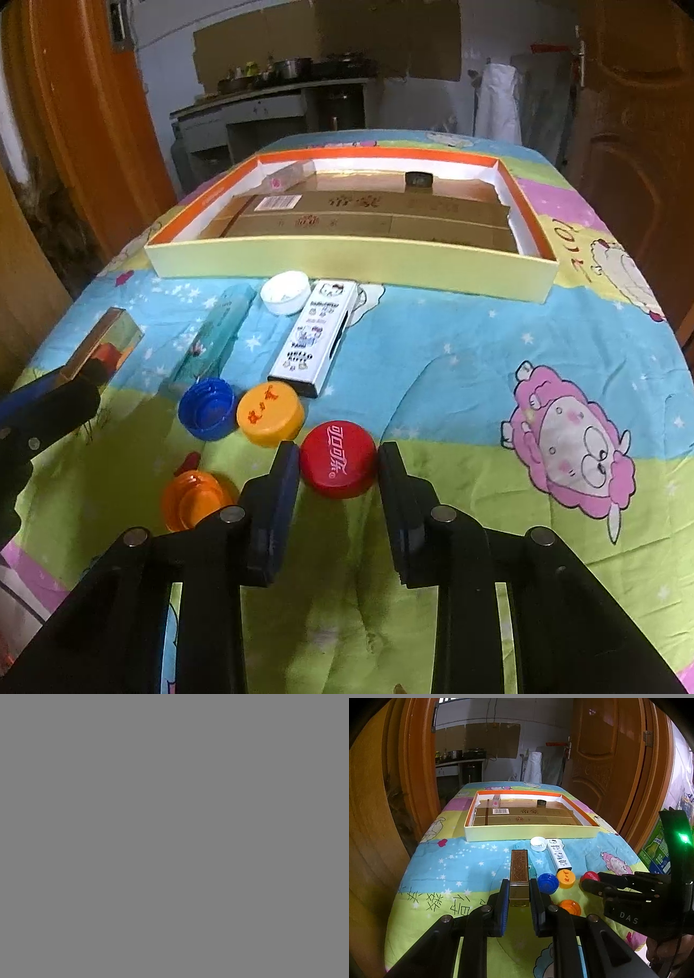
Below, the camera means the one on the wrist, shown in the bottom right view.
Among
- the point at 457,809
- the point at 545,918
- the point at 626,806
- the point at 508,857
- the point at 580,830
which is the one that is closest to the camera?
the point at 545,918

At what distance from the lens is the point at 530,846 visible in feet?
0.789

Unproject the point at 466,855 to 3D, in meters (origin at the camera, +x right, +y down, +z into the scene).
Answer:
(-0.089, 0.013, 0.209)

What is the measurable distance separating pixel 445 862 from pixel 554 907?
0.183m

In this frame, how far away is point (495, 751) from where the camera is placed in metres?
1.718

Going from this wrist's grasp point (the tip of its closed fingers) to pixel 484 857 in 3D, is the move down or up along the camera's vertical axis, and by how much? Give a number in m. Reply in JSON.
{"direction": "up", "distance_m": 0.020}

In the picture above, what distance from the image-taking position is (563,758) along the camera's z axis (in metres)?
1.099

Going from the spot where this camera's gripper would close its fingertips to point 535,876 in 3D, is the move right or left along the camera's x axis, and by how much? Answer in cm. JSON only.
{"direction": "right", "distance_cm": 2.1}

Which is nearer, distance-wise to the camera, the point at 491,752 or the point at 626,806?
the point at 626,806

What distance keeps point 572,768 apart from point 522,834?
3.600ft

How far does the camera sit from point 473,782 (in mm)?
1618

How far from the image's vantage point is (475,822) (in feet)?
0.937

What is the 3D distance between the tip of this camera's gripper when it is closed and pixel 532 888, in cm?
2.8

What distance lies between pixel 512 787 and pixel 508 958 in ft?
1.946

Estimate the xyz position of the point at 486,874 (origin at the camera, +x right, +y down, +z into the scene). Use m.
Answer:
(-0.049, 0.038, 0.187)

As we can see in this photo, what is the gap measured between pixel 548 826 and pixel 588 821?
15.1 centimetres

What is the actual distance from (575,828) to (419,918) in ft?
1.028

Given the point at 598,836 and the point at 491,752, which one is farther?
the point at 491,752

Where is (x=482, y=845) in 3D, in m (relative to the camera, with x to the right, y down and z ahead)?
(-0.068, -0.004, 0.234)

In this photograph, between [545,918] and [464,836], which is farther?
[464,836]

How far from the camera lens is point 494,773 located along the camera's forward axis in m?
1.935

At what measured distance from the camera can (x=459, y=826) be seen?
0.894ft

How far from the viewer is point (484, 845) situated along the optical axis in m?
0.235

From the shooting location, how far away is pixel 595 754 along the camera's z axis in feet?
2.041

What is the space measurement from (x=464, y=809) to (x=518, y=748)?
210.7 cm

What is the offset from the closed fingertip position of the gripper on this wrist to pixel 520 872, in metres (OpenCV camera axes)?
(0.001, -0.012, -0.009)

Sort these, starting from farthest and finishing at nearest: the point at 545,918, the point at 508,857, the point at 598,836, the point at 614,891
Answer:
the point at 598,836, the point at 508,857, the point at 614,891, the point at 545,918
